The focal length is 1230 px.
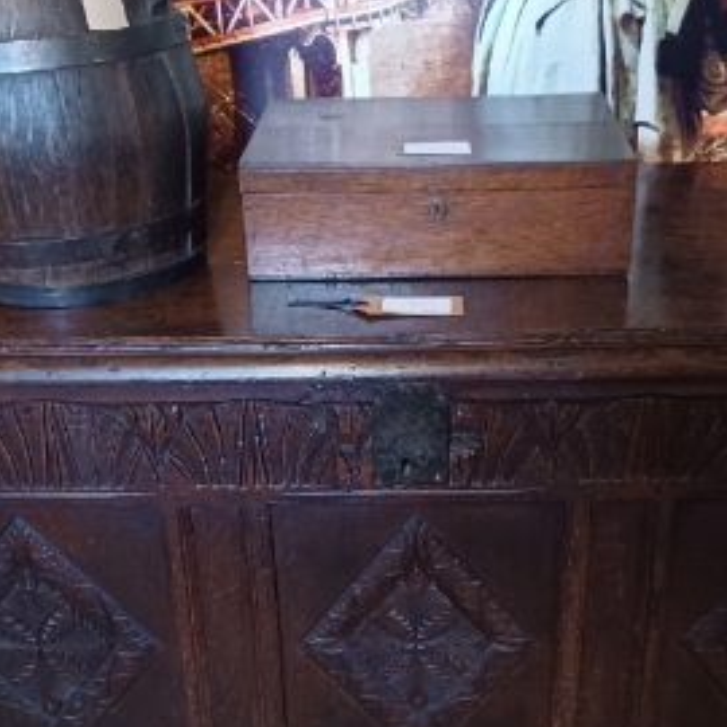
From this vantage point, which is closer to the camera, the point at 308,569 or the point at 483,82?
the point at 308,569

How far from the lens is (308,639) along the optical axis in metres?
1.52

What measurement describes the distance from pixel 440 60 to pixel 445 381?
2.24 feet

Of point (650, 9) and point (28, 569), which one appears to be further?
point (650, 9)

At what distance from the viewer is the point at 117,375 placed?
4.40 feet

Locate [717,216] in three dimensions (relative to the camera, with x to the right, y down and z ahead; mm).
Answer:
(473, -195, 1656)

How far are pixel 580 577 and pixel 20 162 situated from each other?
799 mm

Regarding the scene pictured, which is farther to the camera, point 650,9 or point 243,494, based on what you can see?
point 650,9

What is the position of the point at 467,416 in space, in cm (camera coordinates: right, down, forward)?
(12, 6, 138)

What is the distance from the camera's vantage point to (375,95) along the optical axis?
1872 mm

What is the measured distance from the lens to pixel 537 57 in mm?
1833

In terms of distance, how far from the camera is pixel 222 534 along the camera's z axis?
57.3 inches

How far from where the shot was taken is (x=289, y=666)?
1.54 metres

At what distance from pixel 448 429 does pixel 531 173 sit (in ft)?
1.00

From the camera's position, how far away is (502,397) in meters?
1.37

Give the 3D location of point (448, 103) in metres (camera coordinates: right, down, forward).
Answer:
(0.12, -0.35, 1.72)

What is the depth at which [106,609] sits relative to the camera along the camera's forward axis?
1.51 m

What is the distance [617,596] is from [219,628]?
49cm

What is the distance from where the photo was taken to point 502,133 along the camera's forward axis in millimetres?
1560

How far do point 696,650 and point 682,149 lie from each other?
0.77 m

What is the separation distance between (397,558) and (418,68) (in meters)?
0.77
